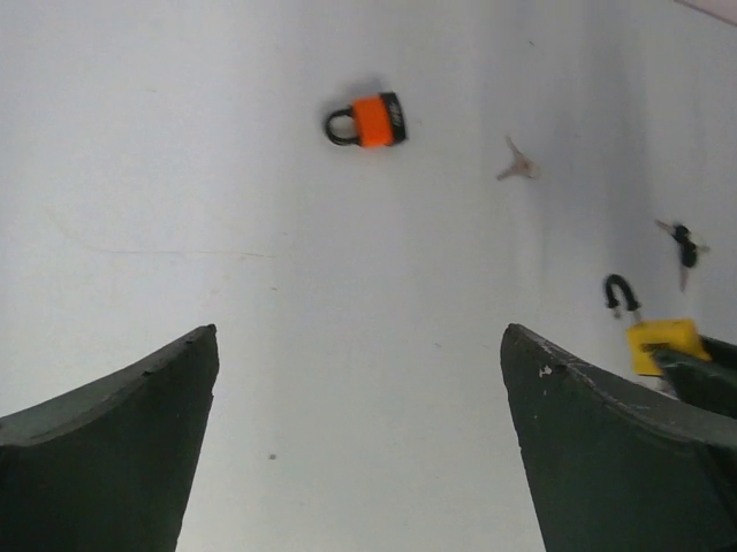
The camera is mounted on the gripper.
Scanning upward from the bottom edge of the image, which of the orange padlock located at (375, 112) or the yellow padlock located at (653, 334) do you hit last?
The orange padlock.
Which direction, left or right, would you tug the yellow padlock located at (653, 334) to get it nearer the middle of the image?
Left.
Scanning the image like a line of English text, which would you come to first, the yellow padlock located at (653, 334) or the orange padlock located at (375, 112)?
The orange padlock.
